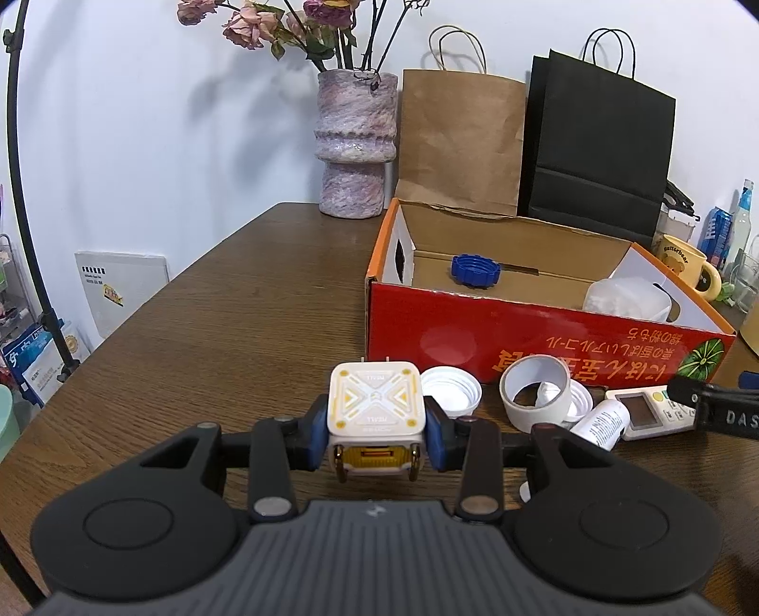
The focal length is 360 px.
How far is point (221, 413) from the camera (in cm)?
19.9
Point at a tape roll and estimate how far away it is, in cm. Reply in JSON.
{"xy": [536, 368], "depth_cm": 20.9}
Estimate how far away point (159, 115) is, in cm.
58.0
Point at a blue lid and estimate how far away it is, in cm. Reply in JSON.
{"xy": [473, 270], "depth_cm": 35.3}
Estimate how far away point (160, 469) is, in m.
0.063
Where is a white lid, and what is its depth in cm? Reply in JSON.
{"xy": [454, 388], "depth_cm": 21.1}
